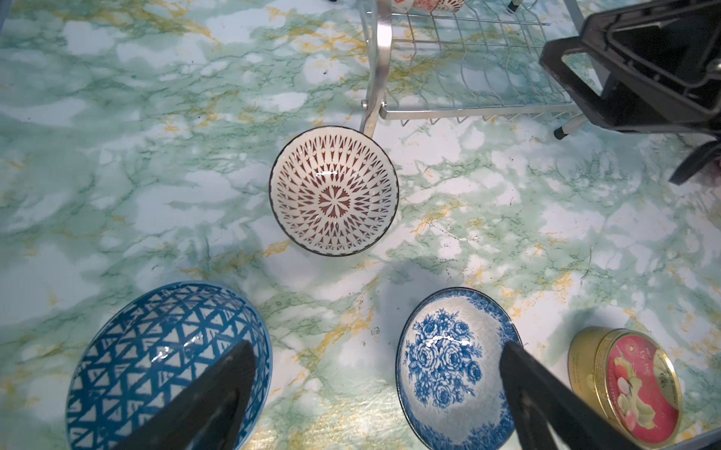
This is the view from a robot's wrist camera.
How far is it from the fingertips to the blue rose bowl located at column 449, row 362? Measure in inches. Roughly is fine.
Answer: Looks like 8 in.
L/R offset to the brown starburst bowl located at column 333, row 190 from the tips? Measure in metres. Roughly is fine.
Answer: Estimate: 0.04 m left.
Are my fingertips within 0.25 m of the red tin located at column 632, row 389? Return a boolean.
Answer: false
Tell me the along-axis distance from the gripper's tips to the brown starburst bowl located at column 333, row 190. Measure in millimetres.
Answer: 189 mm ahead.
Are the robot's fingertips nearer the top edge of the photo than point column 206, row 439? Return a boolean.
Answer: True.
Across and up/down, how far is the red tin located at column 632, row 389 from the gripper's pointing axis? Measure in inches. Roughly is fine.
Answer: Move the gripper 10 in right and 7 in down.
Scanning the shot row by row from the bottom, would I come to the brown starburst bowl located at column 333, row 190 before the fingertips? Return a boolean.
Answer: False.
